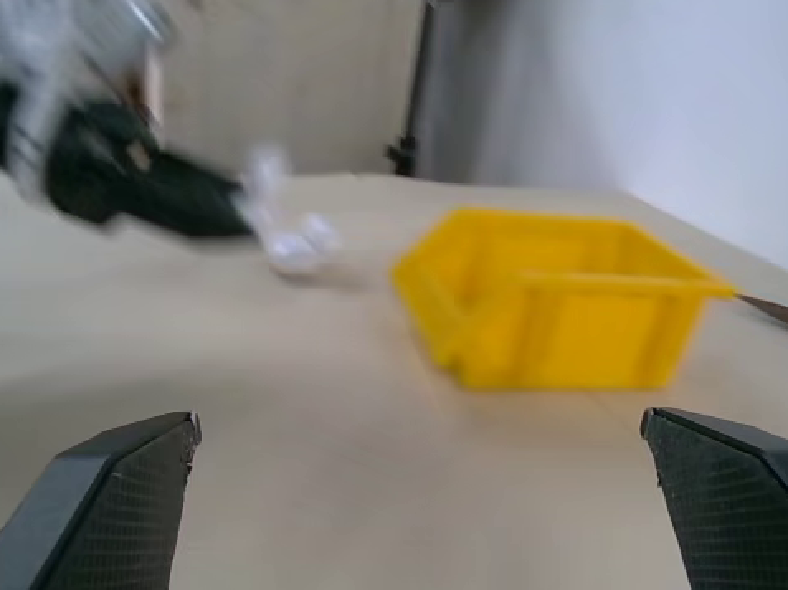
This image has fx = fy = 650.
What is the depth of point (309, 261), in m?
0.485
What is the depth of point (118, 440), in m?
0.081
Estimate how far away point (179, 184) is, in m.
0.317
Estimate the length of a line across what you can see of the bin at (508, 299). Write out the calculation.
True size ≈ 19.3 cm
Edge pixels: (400, 299), (709, 299)
Size in the image = 709 − 400 = 309 px
